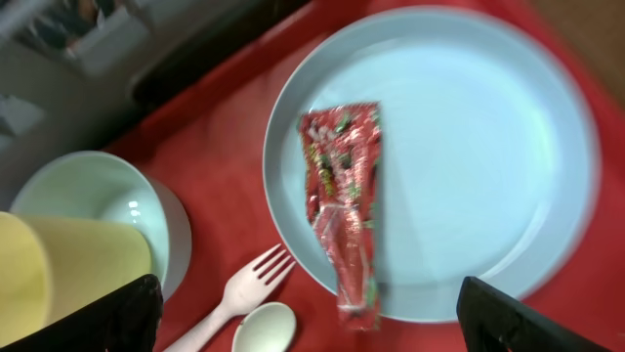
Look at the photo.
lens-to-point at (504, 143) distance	193 mm
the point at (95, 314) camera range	68 mm
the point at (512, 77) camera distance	189 mm
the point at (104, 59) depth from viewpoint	191 mm
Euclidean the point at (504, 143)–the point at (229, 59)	191 mm
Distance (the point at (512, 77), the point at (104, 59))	247 mm
